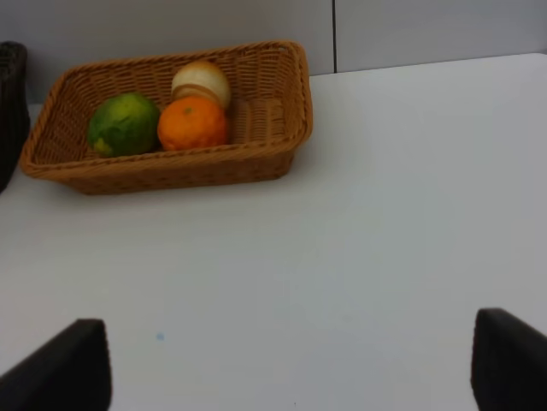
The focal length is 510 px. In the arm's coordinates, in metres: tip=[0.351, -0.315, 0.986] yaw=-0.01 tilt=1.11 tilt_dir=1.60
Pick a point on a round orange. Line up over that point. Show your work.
Round orange: at (192, 122)
Where the gripper would land: below the picture
Offset right in the picture ≈ -0.104 m
Offset up in the picture ≈ 0.361 m
Picture right, in the arm's axes = (cos(yaw), sin(yaw)) = (cos(-0.01), sin(-0.01)) = (1.000, -0.010)
Picture up, in the arm's axes = (-sin(yaw), cos(yaw)) = (0.010, 1.000)
Move = offset right × picture right + offset up × picture up = -0.104 × (1.000, -0.010) + 0.361 × (0.010, 1.000) = (-0.100, 0.362) m
Target = tip + move = (0.351, -0.315) + (-0.100, 0.362) = (0.251, 0.047) m
Distance to move = √((-0.100)² + 0.362²) = 0.376 m
Lined up to begin with (within 0.02 m)? 0.376 ≥ 0.02, so no
